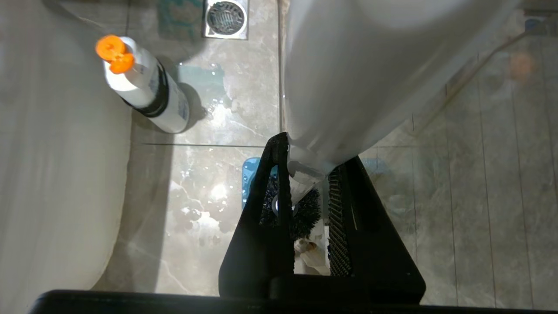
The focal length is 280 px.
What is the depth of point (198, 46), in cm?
60.4
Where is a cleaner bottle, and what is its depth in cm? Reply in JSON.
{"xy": [144, 92], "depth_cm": 37.4}
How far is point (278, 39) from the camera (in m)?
0.612
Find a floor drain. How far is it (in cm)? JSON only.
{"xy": [226, 17], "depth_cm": 62.0}
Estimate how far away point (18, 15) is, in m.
0.263
